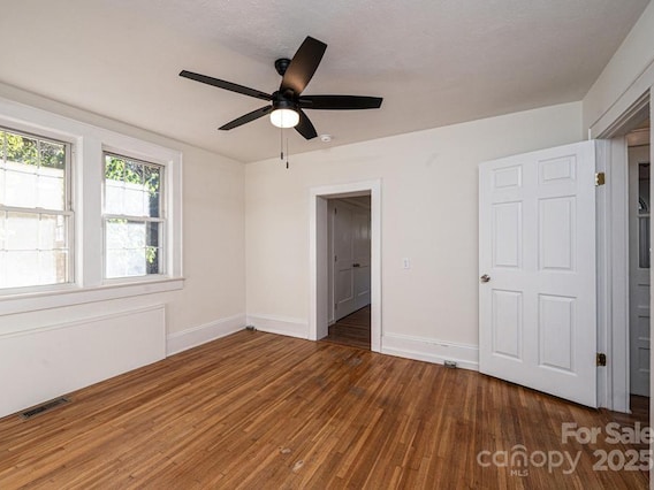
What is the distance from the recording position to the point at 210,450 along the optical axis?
186 centimetres

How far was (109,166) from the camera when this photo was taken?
9.88 feet

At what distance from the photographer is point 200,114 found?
2.81 meters

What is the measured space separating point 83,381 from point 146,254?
1.38 m

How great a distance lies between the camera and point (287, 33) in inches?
69.8

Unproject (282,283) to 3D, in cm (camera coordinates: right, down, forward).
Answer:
(-66, 56, 429)

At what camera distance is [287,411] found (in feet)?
7.59

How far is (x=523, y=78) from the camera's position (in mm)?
2382

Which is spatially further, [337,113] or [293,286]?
[293,286]

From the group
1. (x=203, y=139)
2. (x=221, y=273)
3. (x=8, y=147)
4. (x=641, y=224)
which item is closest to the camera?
(x=8, y=147)

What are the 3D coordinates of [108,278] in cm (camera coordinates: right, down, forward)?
(-228, 35, 297)

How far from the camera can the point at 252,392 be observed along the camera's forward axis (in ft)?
8.48

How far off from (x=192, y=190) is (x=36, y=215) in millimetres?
1585

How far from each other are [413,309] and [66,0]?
3.65 meters

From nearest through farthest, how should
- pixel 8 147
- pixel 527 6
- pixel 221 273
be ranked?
pixel 527 6, pixel 8 147, pixel 221 273

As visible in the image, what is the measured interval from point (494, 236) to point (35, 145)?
4270 mm

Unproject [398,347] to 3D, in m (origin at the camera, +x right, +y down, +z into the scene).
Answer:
(0.82, 1.20, 3.51)

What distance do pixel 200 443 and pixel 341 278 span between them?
11.8ft

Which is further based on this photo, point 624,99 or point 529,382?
point 529,382

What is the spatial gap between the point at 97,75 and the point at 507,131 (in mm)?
3610

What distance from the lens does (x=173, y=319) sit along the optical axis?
3469mm

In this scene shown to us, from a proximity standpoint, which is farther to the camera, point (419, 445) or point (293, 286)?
point (293, 286)

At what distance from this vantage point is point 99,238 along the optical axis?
112 inches
